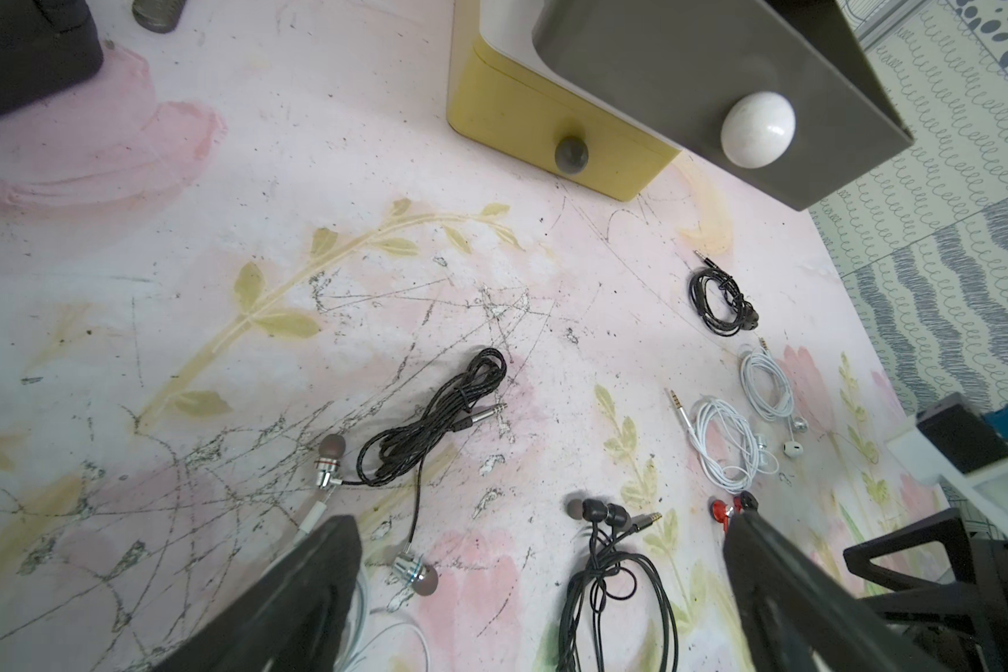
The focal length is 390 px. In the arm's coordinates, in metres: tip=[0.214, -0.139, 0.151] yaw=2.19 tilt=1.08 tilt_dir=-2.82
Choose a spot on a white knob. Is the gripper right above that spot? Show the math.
White knob: at (760, 124)
Where the gripper would land: (415, 549)
Gap right in the picture ~ 0.079 m
Gap up in the picture ~ 0.144 m
Picture right, in the arm's axes = (cos(yaw), sin(yaw)) = (cos(2.19), sin(2.19)) = (-0.580, 0.814)
Picture up, in the arm's axes = (-sin(yaw), cos(yaw)) = (-0.814, -0.580)
Move = gap right * picture right + gap up * picture up = 0.079 * (-0.580, 0.814) + 0.144 * (-0.814, -0.580) = (-0.163, -0.019) m
Target = tip + move = (0.214, -0.139) + (-0.163, -0.019) = (0.051, -0.158) m
Distance to move = sqrt((-0.163)**2 + (-0.019)**2) = 0.164 m
Lined up (within 0.02 m)? 0.164 >= 0.02, so no
